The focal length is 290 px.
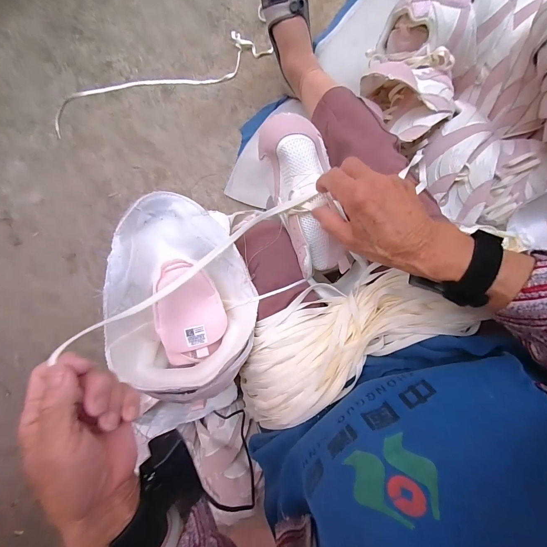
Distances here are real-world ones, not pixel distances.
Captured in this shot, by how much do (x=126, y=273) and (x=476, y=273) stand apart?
0.335 meters

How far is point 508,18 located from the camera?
471 mm

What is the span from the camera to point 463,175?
0.497m

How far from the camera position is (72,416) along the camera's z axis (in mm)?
196

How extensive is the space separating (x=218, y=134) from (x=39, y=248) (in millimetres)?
648

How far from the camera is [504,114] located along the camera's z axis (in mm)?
532

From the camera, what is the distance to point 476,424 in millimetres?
222

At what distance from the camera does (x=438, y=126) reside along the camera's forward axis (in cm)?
51.2

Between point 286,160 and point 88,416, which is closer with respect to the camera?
point 88,416

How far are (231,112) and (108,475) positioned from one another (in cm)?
74.6

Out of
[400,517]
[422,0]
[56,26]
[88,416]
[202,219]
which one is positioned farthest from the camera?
[56,26]

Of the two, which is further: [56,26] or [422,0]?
[56,26]

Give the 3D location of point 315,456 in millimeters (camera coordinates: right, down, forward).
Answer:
(39, 170, 265)

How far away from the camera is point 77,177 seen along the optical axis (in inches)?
32.53

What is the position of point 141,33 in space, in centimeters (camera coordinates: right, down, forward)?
(-33.4, -60.4, 72.9)

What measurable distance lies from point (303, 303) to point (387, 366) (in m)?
0.124

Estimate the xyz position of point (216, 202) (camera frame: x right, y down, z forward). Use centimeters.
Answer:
(-14.7, -18.4, 74.1)

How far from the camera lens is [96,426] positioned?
0.704ft

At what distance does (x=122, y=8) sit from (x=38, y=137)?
0.401 meters

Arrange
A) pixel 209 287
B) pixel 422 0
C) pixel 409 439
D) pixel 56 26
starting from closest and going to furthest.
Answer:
pixel 409 439, pixel 209 287, pixel 422 0, pixel 56 26

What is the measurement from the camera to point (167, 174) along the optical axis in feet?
2.447

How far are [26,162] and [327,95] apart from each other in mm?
835
